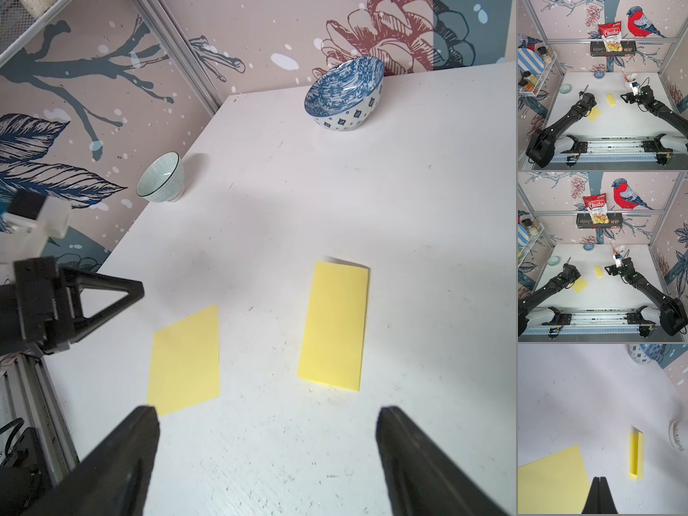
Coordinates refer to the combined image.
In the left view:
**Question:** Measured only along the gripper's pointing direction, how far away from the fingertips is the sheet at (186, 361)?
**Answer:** The sheet at (186, 361): 22.5 cm.

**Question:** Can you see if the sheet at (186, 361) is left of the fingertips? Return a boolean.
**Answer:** True

